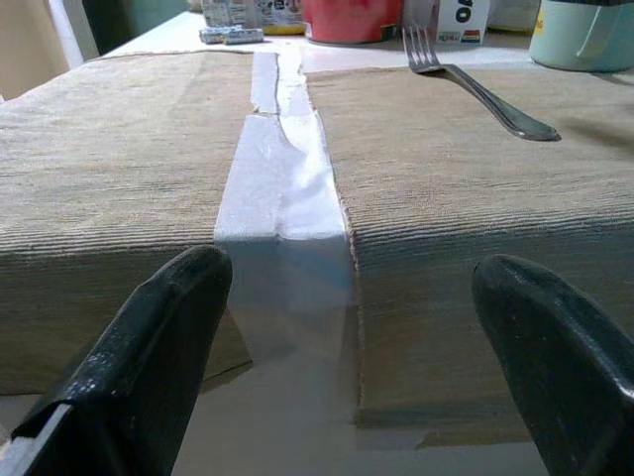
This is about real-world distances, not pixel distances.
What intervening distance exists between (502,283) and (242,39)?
0.453m

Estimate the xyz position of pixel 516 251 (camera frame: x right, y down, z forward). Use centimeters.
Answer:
(7.0, 0.5, 14.4)

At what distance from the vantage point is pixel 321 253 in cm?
14.1

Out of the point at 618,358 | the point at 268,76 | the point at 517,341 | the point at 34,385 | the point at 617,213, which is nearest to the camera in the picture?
the point at 618,358

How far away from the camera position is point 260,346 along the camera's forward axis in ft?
0.583

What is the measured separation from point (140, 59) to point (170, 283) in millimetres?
379

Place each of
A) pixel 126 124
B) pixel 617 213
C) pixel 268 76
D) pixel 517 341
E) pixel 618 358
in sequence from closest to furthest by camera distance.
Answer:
1. pixel 618 358
2. pixel 517 341
3. pixel 617 213
4. pixel 126 124
5. pixel 268 76

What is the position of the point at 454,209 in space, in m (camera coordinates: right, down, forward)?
(0.049, -0.010, 0.147)

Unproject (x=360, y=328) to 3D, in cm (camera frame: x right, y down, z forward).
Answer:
(1.6, 3.7, 16.2)

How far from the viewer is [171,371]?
71mm

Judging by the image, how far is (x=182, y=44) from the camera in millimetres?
454

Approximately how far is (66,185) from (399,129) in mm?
161

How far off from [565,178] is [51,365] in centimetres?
22.7

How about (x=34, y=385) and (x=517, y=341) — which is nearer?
(x=517, y=341)

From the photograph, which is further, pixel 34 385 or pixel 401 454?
pixel 401 454

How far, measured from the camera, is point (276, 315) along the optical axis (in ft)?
0.523

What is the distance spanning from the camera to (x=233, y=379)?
198 millimetres

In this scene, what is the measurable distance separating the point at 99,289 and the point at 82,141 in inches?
4.26

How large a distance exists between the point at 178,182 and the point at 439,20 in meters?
0.353

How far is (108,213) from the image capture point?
15.0cm

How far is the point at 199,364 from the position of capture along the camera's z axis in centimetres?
8.5

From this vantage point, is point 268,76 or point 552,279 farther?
point 268,76

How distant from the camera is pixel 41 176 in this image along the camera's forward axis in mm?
179
